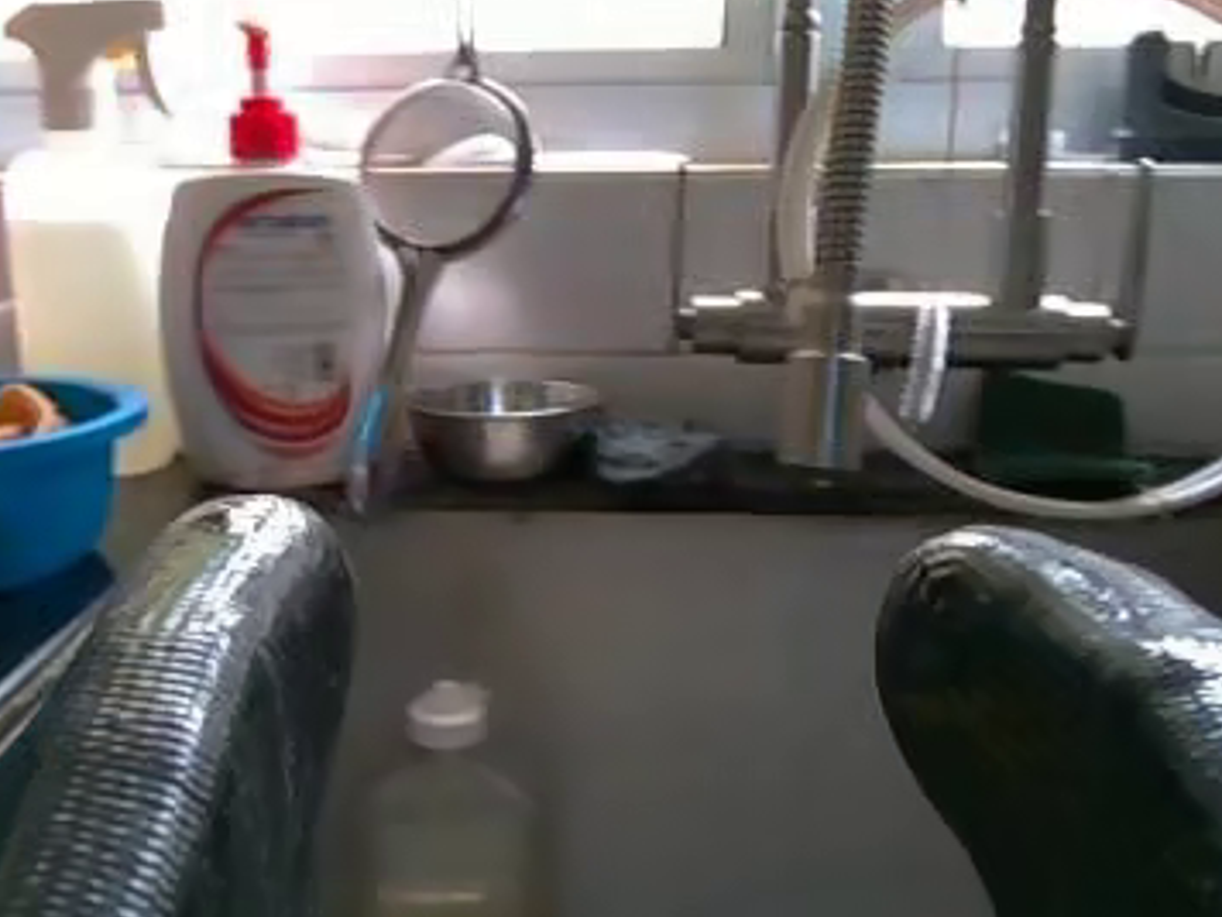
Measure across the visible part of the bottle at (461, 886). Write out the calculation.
Physical size ≈ 6.9 cm
Endpoints: (369, 886), (537, 886)
Size in the image = 537 - 369 = 168 px
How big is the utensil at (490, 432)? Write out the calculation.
Physical size ≈ 7.1 cm
Endpoints: (417, 432), (585, 432)
Size in the image = 585 - 417 = 168 px
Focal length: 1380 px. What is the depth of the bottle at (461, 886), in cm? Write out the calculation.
Distance from the camera = focal length × physical size / size in the image = 1380 × 6.9 / 168 = 56.7 cm
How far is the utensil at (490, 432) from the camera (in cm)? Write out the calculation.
Distance from the camera = focal length × physical size / size in the image = 1380 × 7.1 / 168 = 58.3 cm
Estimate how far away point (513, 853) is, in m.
0.555
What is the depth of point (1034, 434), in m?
0.594
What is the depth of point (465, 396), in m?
0.597
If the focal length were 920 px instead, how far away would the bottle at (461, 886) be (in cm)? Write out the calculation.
Distance from the camera = focal length × physical size / size in the image = 920 × 6.9 / 168 = 37.8 cm
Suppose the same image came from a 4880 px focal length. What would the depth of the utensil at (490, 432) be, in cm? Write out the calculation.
Distance from the camera = focal length × physical size / size in the image = 4880 × 7.1 / 168 = 206.2 cm
